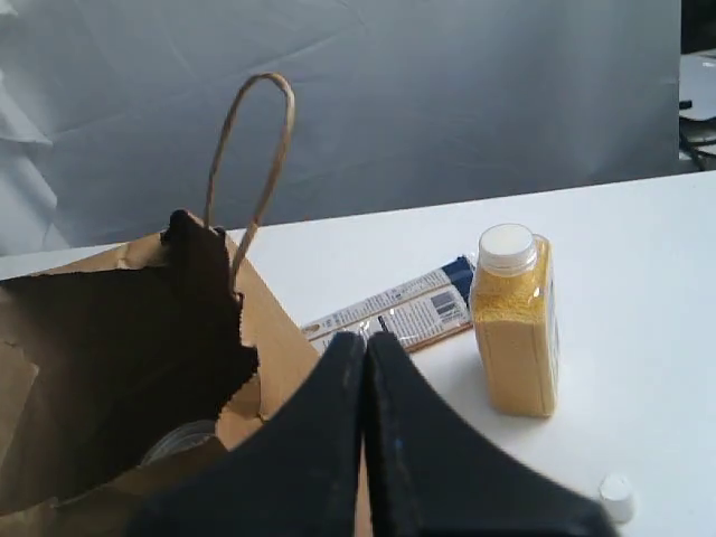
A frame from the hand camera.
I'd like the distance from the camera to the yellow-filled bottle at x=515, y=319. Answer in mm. In this image, the depth of the yellow-filled bottle at x=515, y=319 is roughly 392 mm.
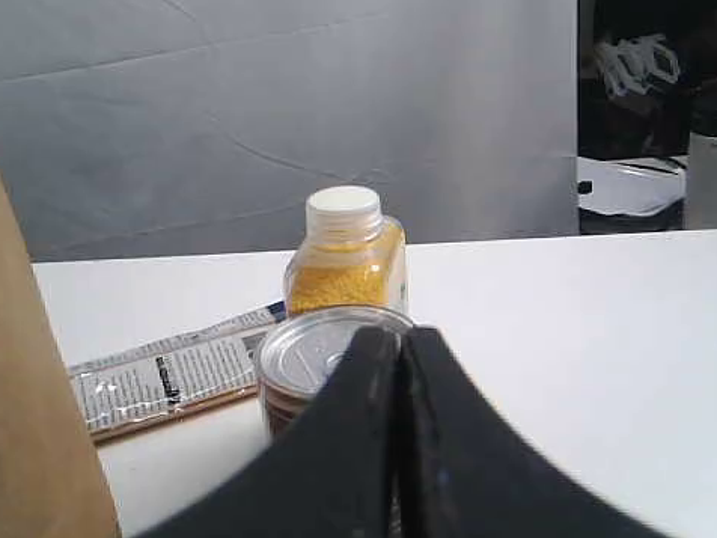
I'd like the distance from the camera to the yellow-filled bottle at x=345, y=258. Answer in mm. In this image, the depth of the yellow-filled bottle at x=345, y=258 is roughly 385 mm.
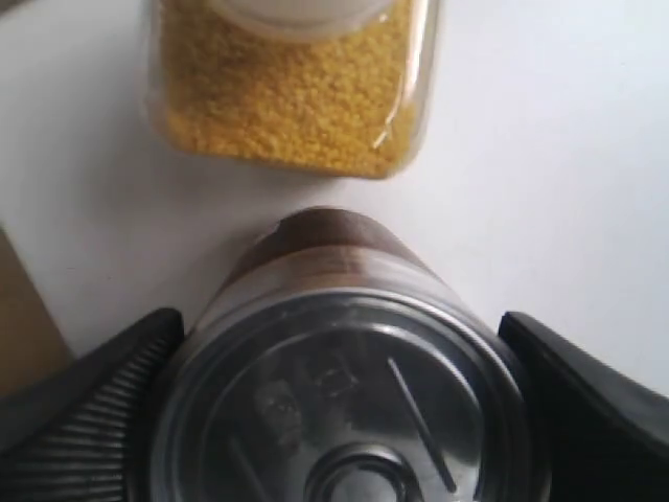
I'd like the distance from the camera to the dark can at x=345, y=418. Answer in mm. In this image, the depth of the dark can at x=345, y=418 is roughly 92 mm.
